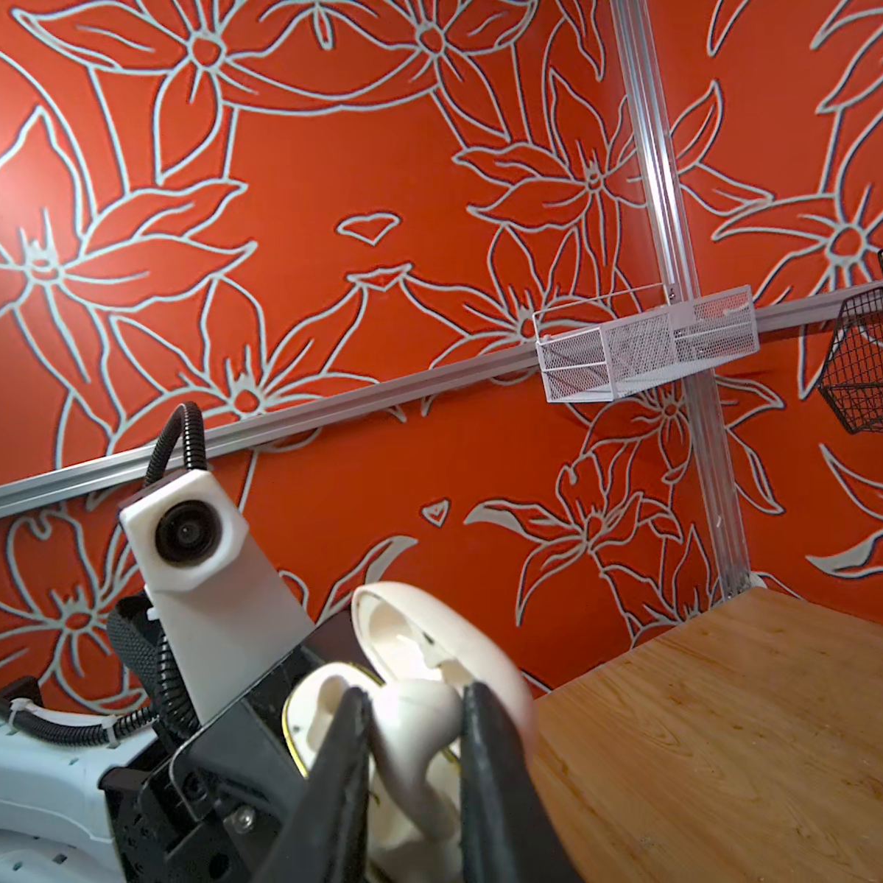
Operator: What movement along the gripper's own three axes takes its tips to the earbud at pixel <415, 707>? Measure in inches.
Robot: 0.0 inches right, 0.4 inches up, 0.3 inches back.
